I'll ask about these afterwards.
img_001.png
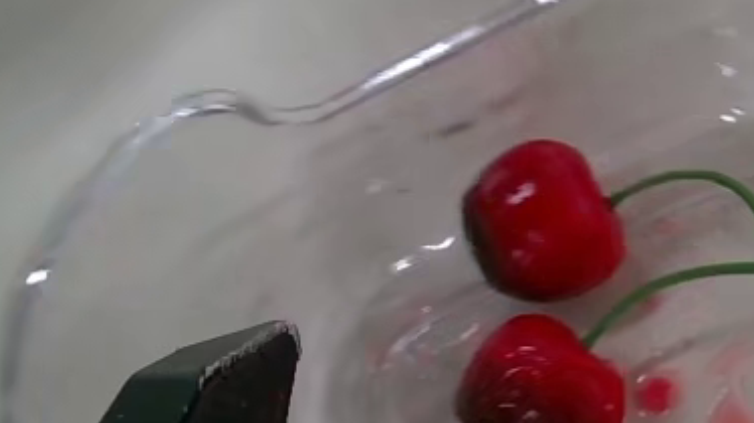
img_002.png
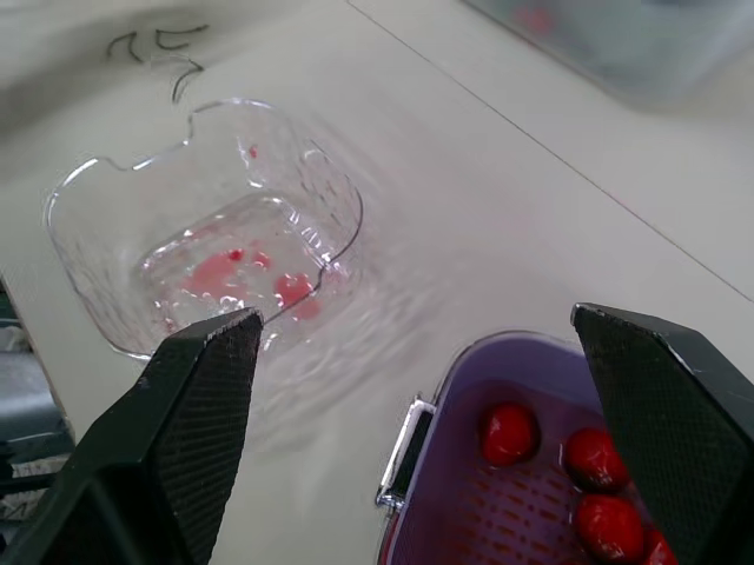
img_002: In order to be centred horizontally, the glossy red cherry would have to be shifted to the left.
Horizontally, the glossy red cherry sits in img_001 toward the right.
